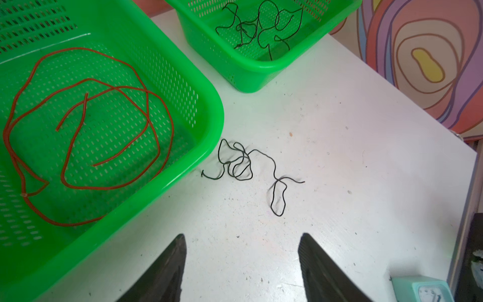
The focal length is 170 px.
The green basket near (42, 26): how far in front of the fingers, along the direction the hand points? Roughly 10 in
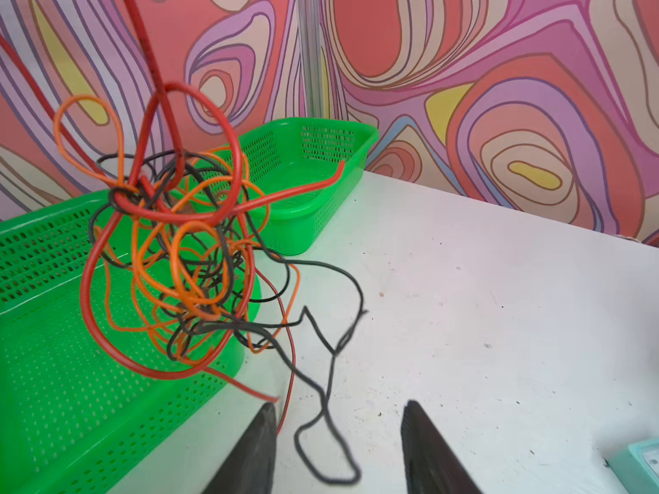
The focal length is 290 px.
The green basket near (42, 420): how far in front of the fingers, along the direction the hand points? Roughly 5 in
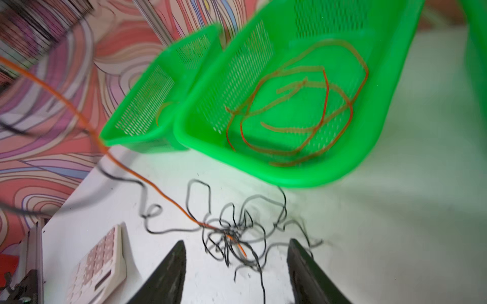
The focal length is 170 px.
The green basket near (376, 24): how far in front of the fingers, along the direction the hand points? Roughly 12 in
